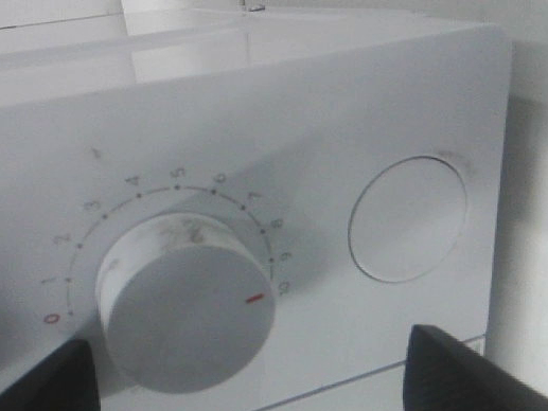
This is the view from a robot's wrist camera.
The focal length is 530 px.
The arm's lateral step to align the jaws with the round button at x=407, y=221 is 1.7in to the right.
